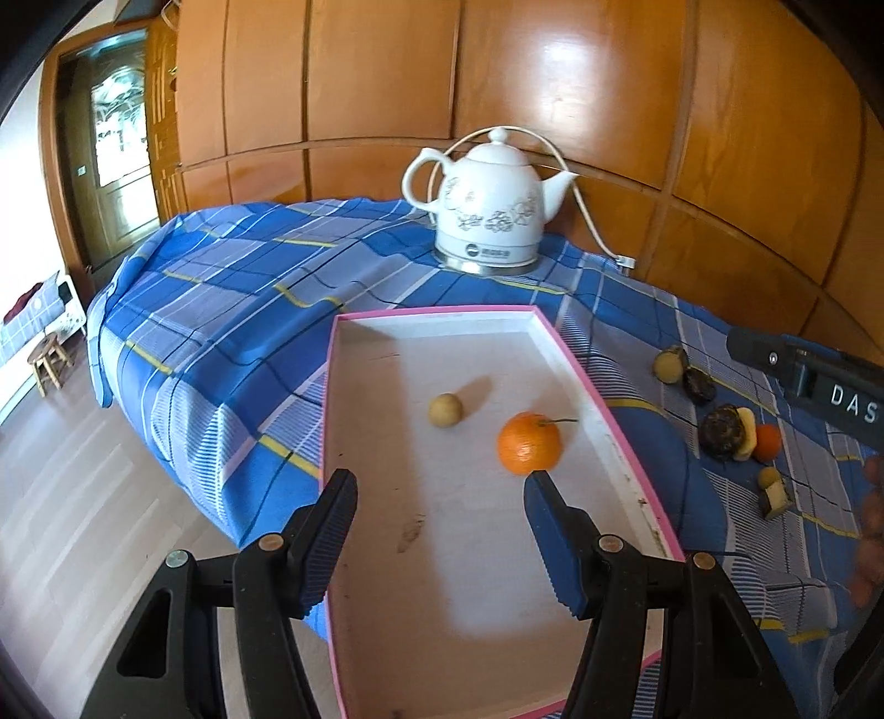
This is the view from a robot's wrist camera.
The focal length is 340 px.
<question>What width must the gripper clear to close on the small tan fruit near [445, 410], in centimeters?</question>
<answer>2.4 centimeters or so.</answer>
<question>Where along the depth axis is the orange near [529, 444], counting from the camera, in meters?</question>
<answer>About 0.193 meters from the camera.</answer>
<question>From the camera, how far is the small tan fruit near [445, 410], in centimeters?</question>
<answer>Somewhere near 22.6 centimeters.</answer>
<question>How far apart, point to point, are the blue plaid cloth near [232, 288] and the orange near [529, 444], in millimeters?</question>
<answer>My estimate is 427 millimeters.</answer>
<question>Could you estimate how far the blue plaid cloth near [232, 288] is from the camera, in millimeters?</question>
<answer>Approximately 393 millimeters.</answer>
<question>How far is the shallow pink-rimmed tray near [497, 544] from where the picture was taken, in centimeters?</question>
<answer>Around 17.8 centimeters.</answer>
